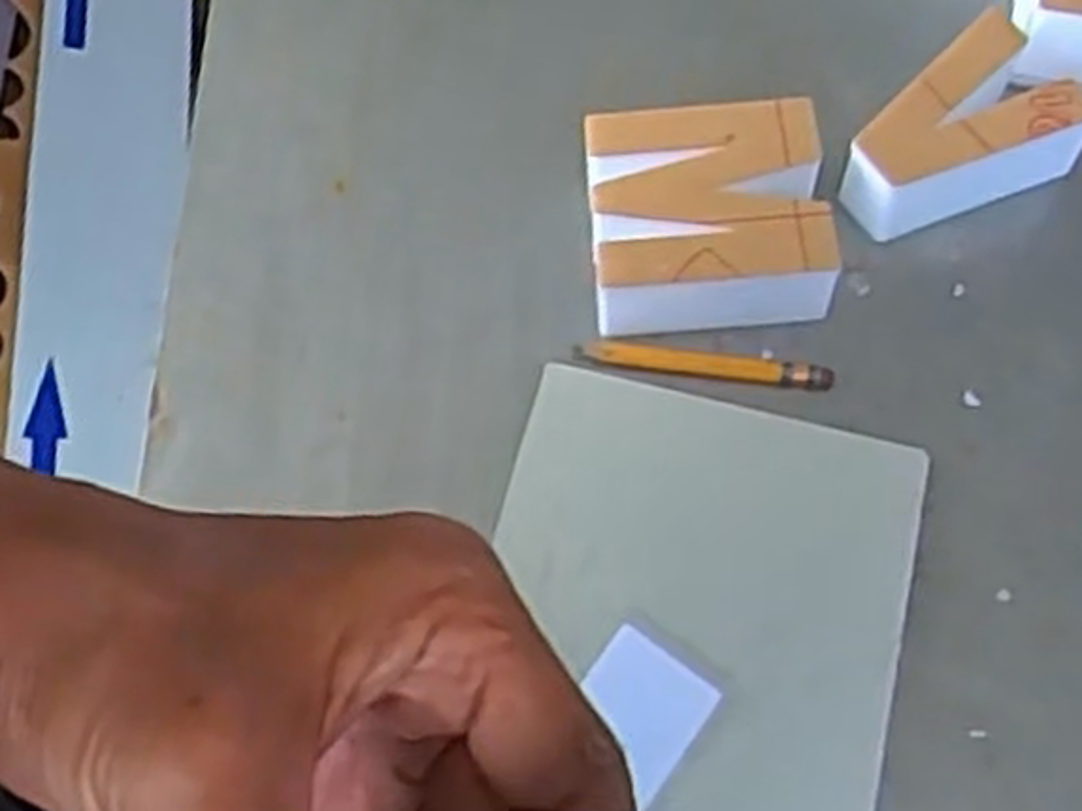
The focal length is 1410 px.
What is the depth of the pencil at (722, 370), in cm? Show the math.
Opposite edges: (581, 354), (833, 378)
Actual size across the line of sight ~ 9.2 cm
Apparent size = sqrt((833 - 581)**2 + (378 - 354)**2) = 253 px
Depth = focal length * actual size / apparent size = 1410 * 9.2 / 253 = 51.3 cm
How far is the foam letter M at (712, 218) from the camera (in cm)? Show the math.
Opposite edges: (589, 223), (835, 223)
Actual size across the line of sight ~ 9.0 cm
Apparent size = 835 - 589 = 246 px
Depth = focal length * actual size / apparent size = 1410 * 9.0 / 246 = 51.6 cm
